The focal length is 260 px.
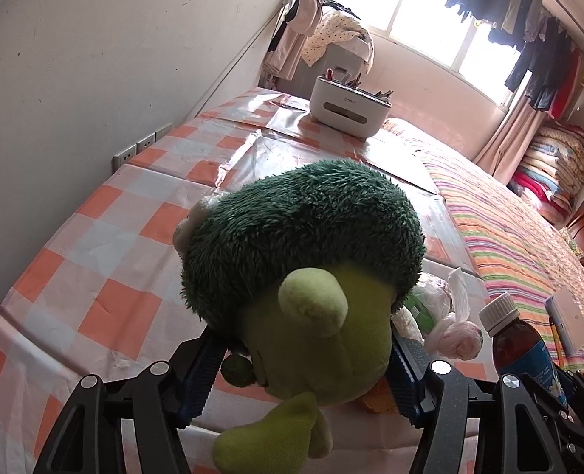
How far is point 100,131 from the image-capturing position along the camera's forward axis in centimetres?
40.7

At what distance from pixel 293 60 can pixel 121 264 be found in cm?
160.1

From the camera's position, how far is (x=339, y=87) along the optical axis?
1.822 feet

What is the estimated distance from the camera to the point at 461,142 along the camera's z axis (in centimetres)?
225.5

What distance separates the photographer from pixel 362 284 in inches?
3.15

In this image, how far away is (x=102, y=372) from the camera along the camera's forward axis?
0.409 ft

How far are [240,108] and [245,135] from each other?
17.1cm

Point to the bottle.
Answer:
[519,347]

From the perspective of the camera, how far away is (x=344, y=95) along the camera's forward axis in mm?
561

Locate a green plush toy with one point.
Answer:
(302,266)

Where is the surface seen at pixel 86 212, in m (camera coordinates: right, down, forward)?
(-0.222, -0.030, 0.218)

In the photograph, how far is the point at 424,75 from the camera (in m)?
1.95

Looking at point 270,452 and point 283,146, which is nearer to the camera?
point 270,452

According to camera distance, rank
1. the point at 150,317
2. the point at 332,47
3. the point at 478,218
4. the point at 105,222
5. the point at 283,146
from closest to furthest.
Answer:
1. the point at 150,317
2. the point at 105,222
3. the point at 283,146
4. the point at 478,218
5. the point at 332,47

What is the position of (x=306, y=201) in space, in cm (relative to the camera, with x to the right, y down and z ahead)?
(0.5, -1.1, 8.3)

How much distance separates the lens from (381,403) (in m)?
0.15

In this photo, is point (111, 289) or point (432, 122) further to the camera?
point (432, 122)

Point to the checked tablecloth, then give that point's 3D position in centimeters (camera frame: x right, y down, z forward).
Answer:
[98,245], at (-18.1, 0.5, 19.7)

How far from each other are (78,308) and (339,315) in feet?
0.66
